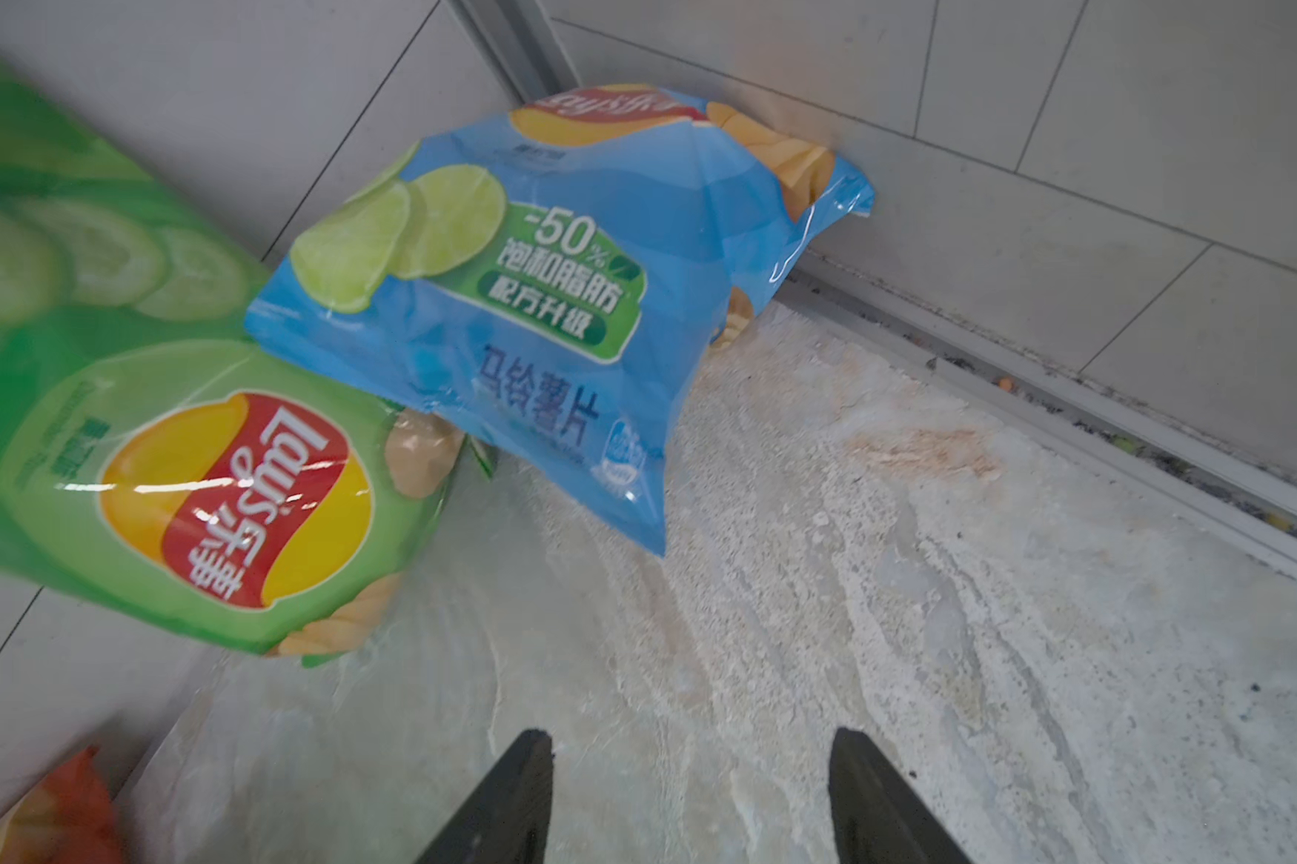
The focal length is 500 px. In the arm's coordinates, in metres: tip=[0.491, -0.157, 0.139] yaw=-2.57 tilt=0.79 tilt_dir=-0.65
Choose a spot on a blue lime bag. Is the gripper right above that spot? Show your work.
Blue lime bag: pixel (526, 281)
Going straight down, the gripper lands at: (787, 678)
Error right in the image ≈ -0.054 m
Error up in the image ≈ 0.110 m
Image right, in the arm's axes = (cos(yaw), sin(yaw)) = (cos(-2.57), sin(-2.57)) = (-0.841, -0.541)
Image up, in the arm's axes = (-sin(yaw), cos(yaw)) = (0.541, -0.841)
Move = error right × image right + error up × image up = -0.054 × (-0.841, -0.541) + 0.110 × (0.541, -0.841) = (0.105, -0.063) m
New position = tip + move = (0.491, -0.157) + (0.105, -0.063) = (0.596, -0.220) m
Distance to move = √(0.105² + (-0.063)²) = 0.122 m
Lined up (within 0.02 m)? 0.122 ≥ 0.02, so no
